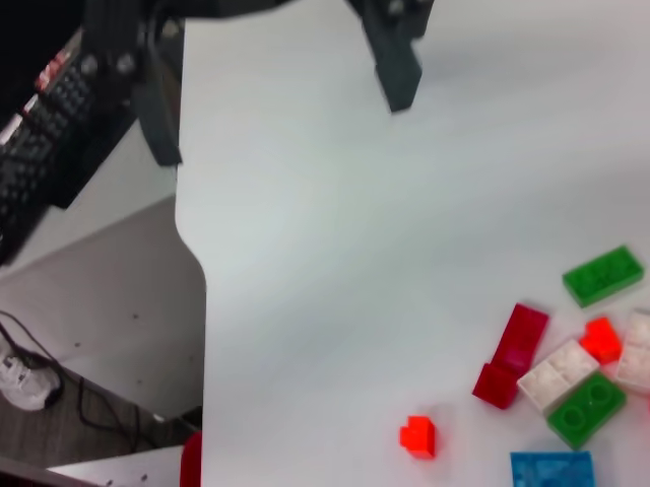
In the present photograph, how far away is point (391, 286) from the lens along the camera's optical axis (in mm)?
325

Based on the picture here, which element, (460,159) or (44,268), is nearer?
(460,159)

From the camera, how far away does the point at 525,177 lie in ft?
1.087

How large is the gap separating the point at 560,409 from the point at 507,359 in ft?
0.099

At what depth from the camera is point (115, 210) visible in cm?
71.1

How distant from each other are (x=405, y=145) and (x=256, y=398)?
0.171 m

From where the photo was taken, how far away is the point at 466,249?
0.321 meters

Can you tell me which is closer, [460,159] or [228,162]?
[460,159]

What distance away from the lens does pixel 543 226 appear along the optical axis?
313 millimetres

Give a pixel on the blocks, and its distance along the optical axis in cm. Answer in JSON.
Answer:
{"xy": [512, 355], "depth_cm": 27.8}

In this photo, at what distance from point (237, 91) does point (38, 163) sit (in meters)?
0.407

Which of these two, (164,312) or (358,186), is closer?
(358,186)

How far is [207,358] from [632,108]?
0.267 metres

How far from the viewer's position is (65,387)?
4.287 feet

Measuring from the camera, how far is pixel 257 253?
1.204 feet

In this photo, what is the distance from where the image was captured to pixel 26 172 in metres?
0.734

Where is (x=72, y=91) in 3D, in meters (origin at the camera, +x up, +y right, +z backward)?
(0.198, -0.329, -0.790)

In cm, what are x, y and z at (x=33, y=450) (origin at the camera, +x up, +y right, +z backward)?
(-41.1, -60.2, -125.3)
